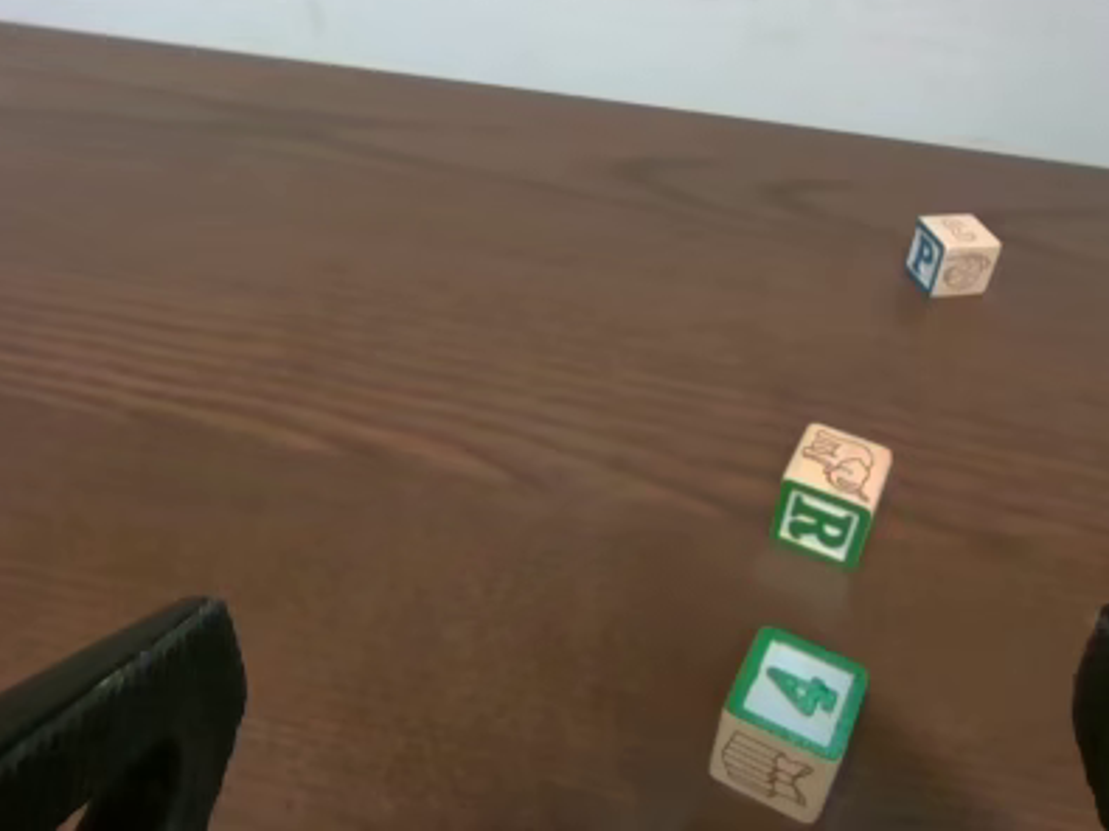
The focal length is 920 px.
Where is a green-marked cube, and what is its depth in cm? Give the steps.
Position in the image: (798, 686)
Endpoints: (727, 700), (842, 746)
Size in the image = √((842 - 727)² + (746 - 700)²) = 124 px
True size ≈ 2.9 cm
Depth = focal length × true size / size in the image = 920 × 2.9 / 124 = 21.5 cm
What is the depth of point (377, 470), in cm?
31.6
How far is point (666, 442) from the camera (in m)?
0.340
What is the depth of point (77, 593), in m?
0.264
